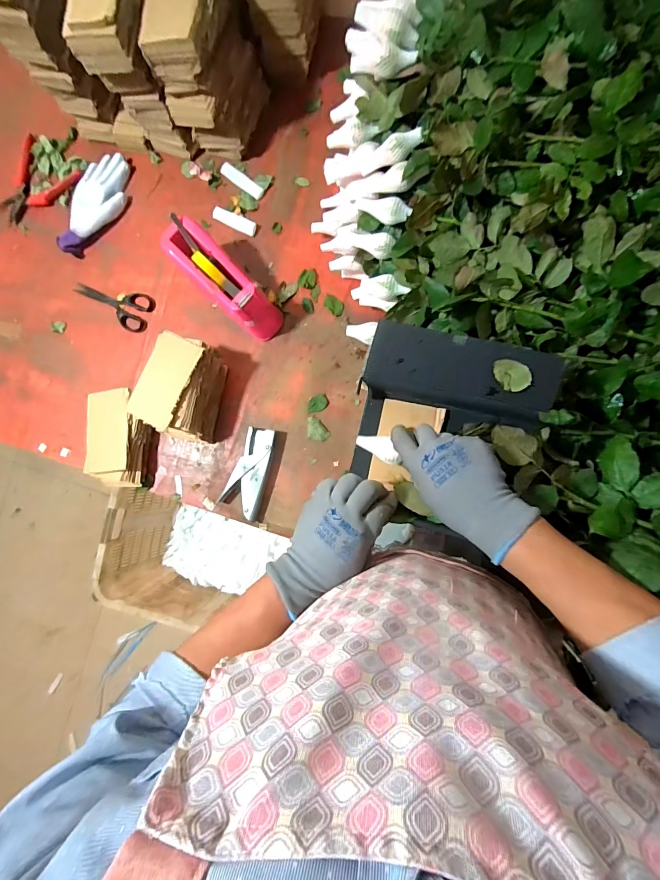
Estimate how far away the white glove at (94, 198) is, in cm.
70.8
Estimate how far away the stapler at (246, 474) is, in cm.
62.9
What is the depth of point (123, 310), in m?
0.702
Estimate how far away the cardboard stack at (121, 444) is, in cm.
65.1
